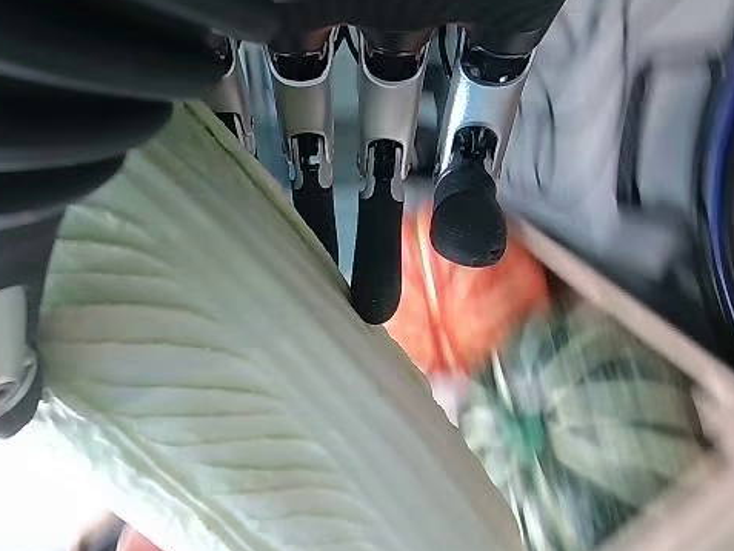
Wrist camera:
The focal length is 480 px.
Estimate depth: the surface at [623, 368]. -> 17 inches from the camera.
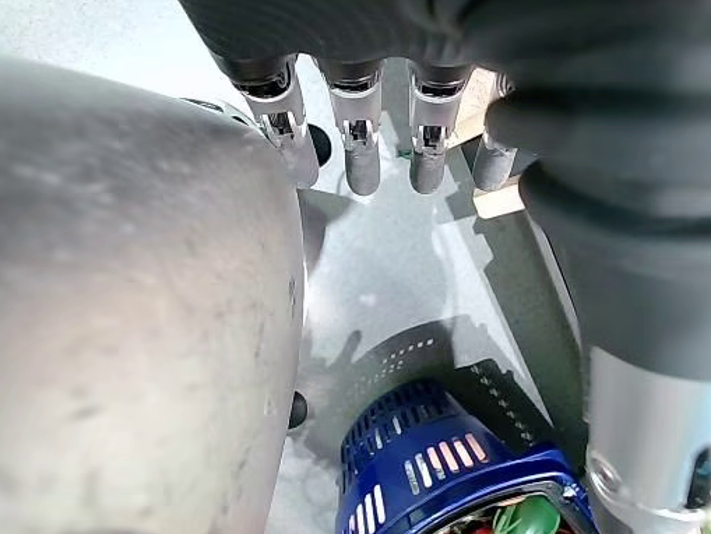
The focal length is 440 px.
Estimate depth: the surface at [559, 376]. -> 28 inches from the camera.
